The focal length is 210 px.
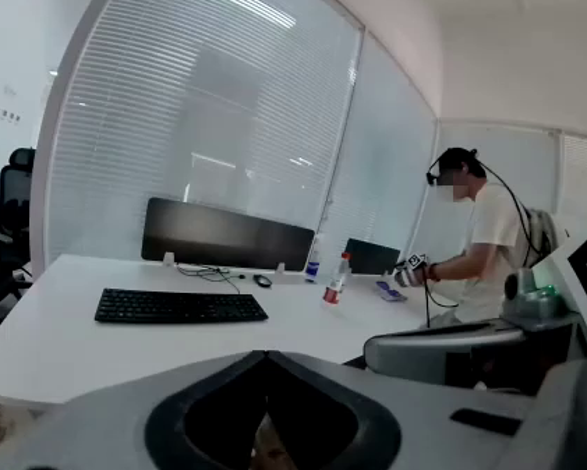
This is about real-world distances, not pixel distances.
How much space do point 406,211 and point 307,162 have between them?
120.1 cm

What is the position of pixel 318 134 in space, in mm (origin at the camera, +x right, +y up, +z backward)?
(138, 523, -1060)

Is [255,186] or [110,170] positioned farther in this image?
[255,186]

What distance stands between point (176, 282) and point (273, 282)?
42.5 cm

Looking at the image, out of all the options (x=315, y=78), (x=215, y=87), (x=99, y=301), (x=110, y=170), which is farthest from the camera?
(x=315, y=78)

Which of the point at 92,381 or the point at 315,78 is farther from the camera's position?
the point at 315,78

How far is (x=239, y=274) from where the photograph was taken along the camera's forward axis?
2.900ft

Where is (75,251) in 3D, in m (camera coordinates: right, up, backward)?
(-0.778, -0.047, -0.526)

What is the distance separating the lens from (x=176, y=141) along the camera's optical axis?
2.234 ft

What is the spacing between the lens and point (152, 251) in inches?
26.60

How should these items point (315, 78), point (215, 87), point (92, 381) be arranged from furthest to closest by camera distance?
point (315, 78) → point (215, 87) → point (92, 381)

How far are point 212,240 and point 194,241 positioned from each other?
7.5 cm

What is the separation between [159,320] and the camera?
400 mm

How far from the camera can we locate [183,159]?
0.713 meters

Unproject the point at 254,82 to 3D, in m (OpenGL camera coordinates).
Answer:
(-0.150, 0.659, -0.799)

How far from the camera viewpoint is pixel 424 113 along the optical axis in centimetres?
169.6

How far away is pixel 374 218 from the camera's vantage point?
1508 millimetres

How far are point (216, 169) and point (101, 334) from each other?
694 mm

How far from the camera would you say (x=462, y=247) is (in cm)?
166.1

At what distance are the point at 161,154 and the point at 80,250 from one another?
470 millimetres

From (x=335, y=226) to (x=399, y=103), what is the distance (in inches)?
43.77

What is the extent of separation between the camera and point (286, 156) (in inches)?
38.62

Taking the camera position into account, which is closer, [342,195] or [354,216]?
[342,195]
